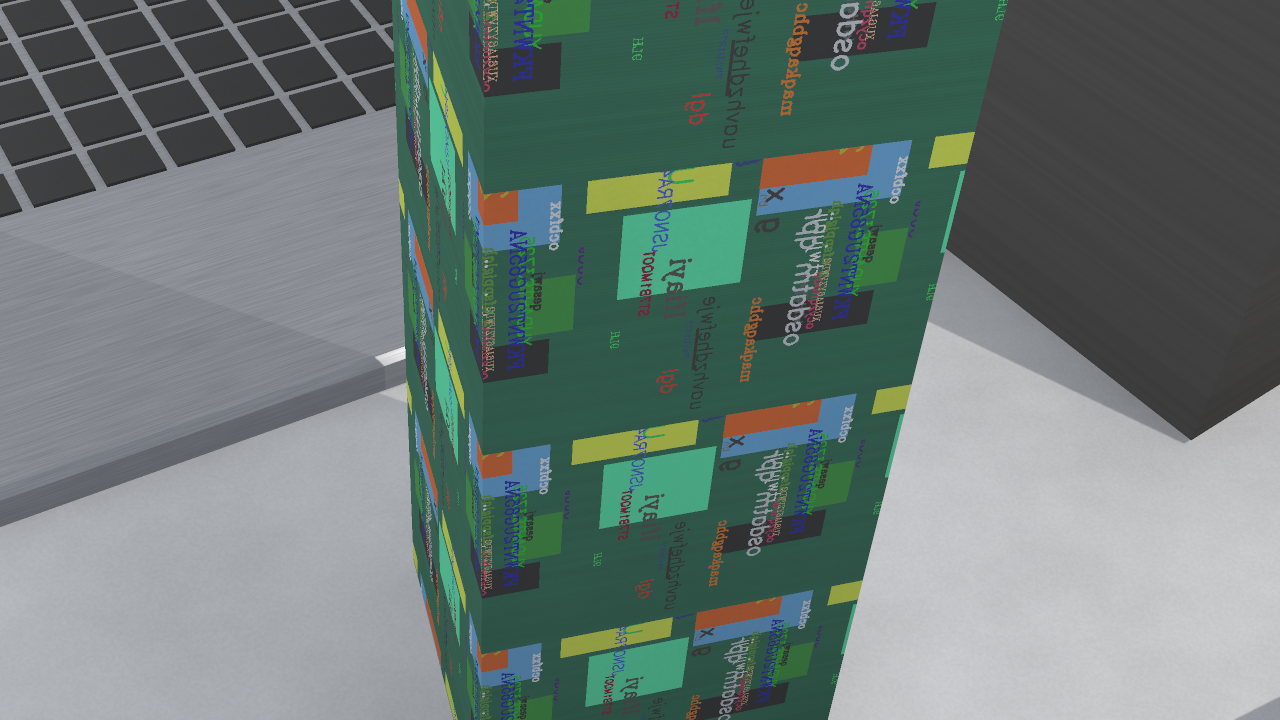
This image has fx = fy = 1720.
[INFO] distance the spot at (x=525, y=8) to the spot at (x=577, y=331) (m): 0.056
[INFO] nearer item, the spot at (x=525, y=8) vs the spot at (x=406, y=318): spot at (x=525, y=8)
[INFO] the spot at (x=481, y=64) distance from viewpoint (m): 0.212
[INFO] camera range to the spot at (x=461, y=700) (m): 0.333
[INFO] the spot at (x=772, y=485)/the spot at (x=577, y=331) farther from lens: spot at (x=772, y=485)
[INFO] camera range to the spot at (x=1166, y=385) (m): 0.421
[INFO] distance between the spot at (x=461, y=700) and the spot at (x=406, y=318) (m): 0.075
